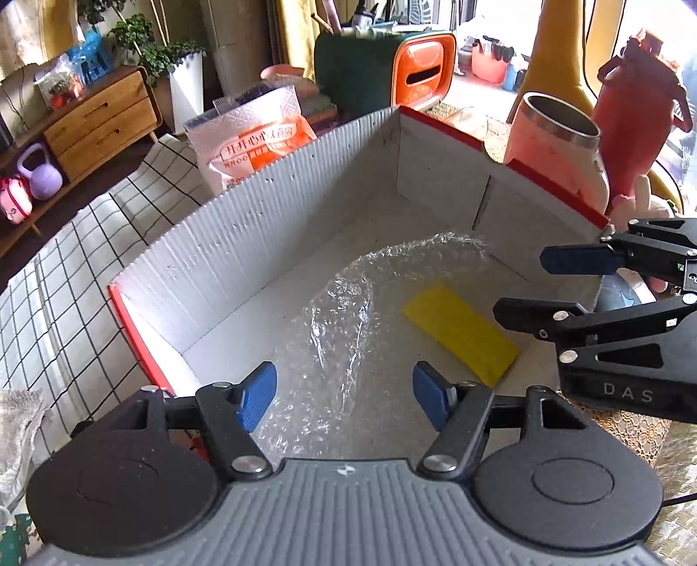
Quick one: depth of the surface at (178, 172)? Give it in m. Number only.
0.388
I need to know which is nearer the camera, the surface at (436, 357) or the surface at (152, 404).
surface at (152, 404)
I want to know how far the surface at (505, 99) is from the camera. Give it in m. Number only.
1.787
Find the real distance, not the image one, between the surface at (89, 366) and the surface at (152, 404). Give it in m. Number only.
0.263
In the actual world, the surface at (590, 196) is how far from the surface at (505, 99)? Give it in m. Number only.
2.183
